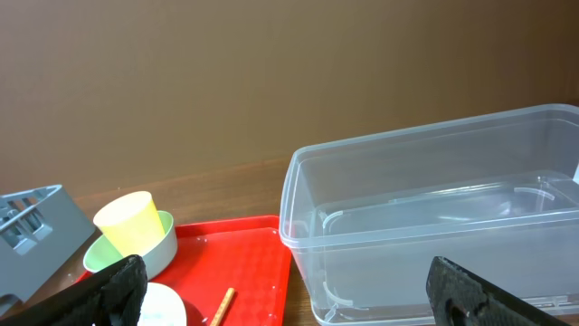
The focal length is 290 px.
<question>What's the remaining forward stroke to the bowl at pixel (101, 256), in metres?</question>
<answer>approx. 0.228 m</answer>
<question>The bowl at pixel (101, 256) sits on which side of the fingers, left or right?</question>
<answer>left</answer>
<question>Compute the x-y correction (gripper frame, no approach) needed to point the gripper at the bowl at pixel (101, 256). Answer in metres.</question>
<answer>0.250 m to the left; 0.206 m down</answer>
